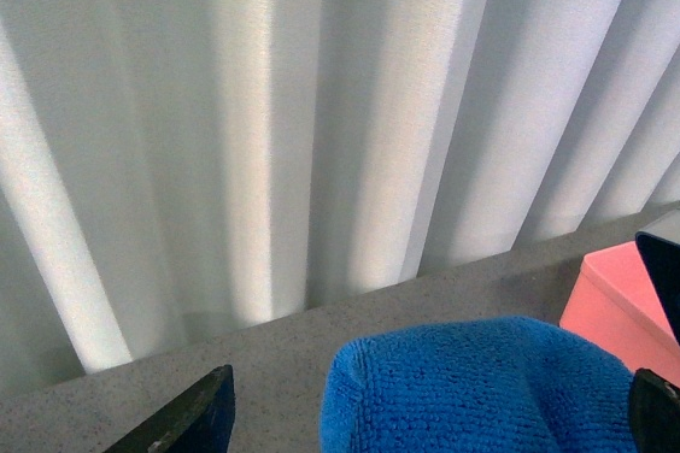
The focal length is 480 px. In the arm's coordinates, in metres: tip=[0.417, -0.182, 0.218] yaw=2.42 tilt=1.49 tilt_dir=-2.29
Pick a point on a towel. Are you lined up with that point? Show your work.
Towel: pixel (482, 448)
Spot straight below the gripper: (424, 403)
Gap right in the picture ≈ 0.011 m
Gap up in the picture ≈ -0.010 m
Picture right, in the arm's axes = (cos(yaw), sin(yaw)) = (cos(2.42), sin(2.42)) = (-0.751, 0.661)
Picture up, in the arm's axes = (-sin(yaw), cos(yaw)) = (-0.661, -0.751)
Move = gap right × picture right + gap up × picture up = 0.011 × (-0.751, 0.661) + (-0.010) × (-0.661, -0.751) = (-0.002, 0.015) m
New position = tip + move = (0.417, -0.182) + (-0.002, 0.015) = (0.415, -0.167) m
Length of the move = √((-0.002)² + 0.015²) = 0.015 m
Lined up (within 0.02 m)? 0.015 < 0.02, so yes
